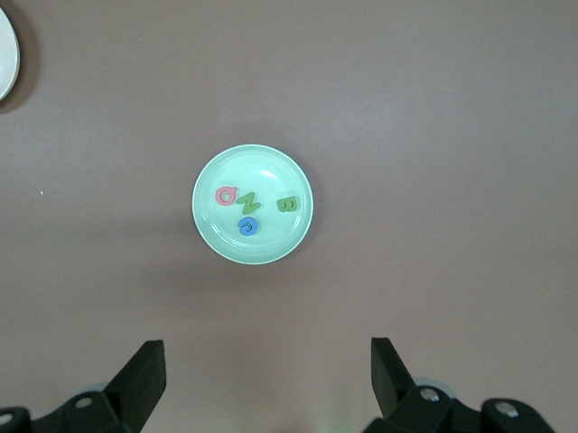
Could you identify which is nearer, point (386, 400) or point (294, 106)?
point (386, 400)

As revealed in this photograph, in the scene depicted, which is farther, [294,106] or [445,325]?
[445,325]

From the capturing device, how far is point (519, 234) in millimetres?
593

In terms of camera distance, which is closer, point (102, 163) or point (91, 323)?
point (102, 163)

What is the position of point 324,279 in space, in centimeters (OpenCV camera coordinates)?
(5.9, 10.7, 61.3)

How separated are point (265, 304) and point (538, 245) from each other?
0.483 metres

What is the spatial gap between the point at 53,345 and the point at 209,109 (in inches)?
20.53

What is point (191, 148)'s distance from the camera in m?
0.585

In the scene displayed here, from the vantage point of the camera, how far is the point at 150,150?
587mm

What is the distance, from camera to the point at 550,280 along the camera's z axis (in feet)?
1.980

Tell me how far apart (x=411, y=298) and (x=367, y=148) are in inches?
10.76

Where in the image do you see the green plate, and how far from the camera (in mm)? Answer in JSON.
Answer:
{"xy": [213, 225], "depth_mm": 591}

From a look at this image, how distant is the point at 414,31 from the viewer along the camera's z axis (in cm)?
54.8

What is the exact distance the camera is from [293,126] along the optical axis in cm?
57.6

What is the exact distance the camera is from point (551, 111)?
22.08 inches

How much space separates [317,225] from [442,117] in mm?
270

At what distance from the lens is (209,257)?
0.612 metres

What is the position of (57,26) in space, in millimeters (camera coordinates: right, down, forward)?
(-378, -310, 560)
